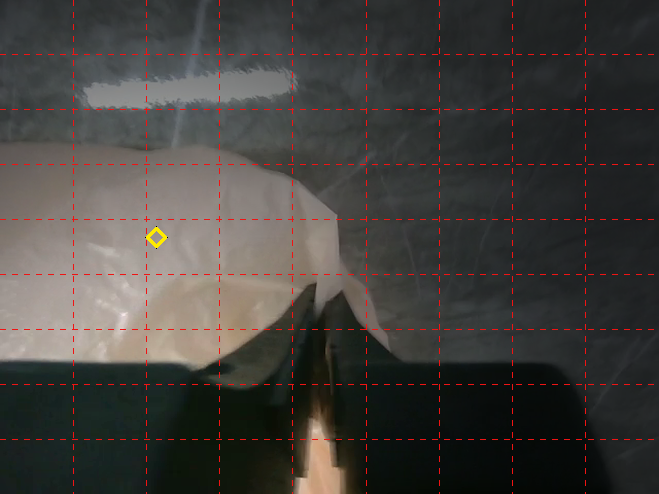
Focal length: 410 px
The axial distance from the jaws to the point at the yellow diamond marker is 41 mm.
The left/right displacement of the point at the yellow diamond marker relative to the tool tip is 80 mm left.
